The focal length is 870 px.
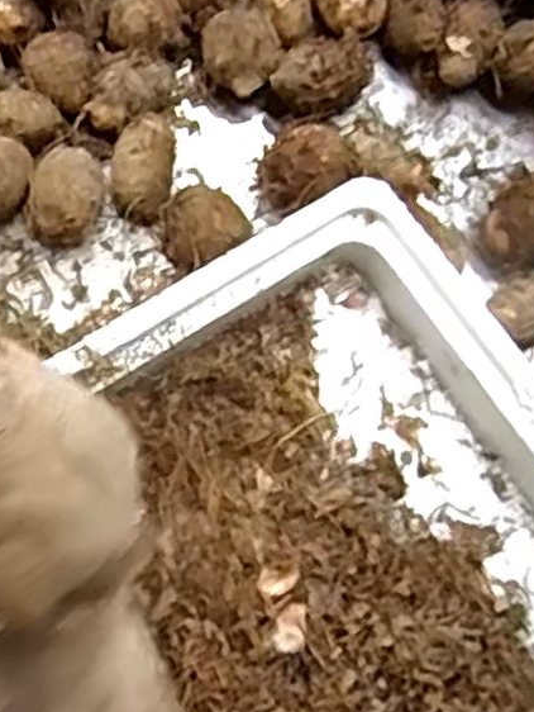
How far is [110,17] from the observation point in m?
0.49

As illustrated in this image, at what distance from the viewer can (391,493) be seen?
46.6 centimetres

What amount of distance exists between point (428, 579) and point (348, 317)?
0.457 feet

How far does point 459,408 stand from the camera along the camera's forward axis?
0.49m

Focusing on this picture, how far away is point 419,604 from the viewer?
0.44m

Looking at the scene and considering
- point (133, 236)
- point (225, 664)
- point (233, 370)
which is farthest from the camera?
point (133, 236)

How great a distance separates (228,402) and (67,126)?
0.615 feet

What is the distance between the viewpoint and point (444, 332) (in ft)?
1.53

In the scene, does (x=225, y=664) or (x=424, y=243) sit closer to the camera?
(x=225, y=664)

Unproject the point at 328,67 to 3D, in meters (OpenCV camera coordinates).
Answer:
(0.036, -0.168, 0.498)

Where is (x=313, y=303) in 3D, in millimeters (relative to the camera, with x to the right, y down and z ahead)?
(25, -30, 484)

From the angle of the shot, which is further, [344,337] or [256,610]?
[344,337]

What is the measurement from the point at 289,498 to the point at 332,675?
82mm

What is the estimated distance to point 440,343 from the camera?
1.572ft

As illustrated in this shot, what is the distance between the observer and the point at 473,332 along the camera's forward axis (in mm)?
460

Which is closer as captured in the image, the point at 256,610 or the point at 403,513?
the point at 256,610

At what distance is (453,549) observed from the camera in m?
0.47

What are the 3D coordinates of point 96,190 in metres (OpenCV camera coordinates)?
(-0.095, -0.093, 0.476)

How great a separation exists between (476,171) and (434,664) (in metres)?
0.28

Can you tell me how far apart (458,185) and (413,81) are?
2.96 inches

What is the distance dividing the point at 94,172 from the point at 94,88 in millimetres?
53

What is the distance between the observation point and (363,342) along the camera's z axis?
1.598 feet

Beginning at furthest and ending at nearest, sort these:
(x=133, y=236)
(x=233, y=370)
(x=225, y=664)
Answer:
1. (x=133, y=236)
2. (x=233, y=370)
3. (x=225, y=664)
